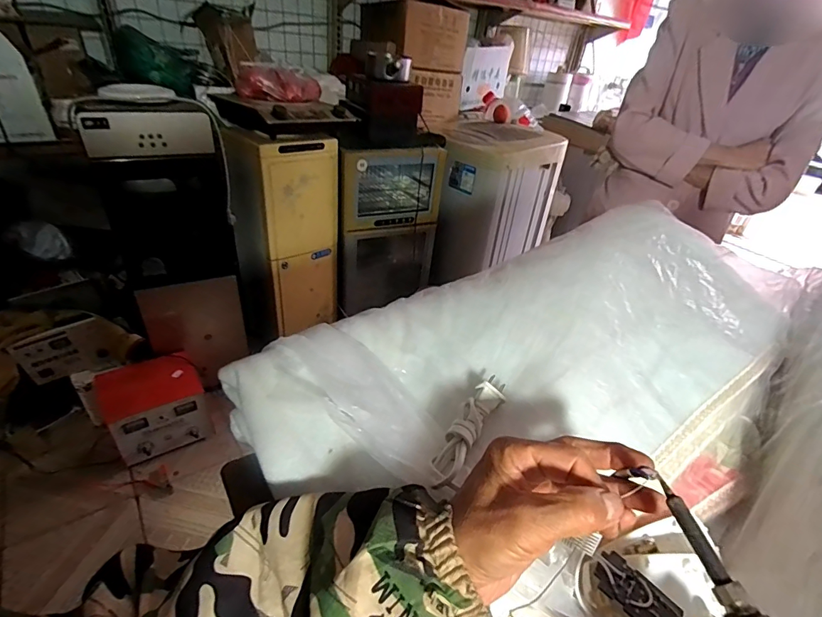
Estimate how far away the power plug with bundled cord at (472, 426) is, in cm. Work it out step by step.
Edges: (496, 379), (434, 489)
Real size ≈ 10.3 cm
Size in pixels = sqrt((496 - 434)^2 + (489 - 379)^2) = 126 px
Focal length ≈ 430 px
Depth = focal length * real size / size in pixels = 430 * 10.3 / 126 = 35.2 cm
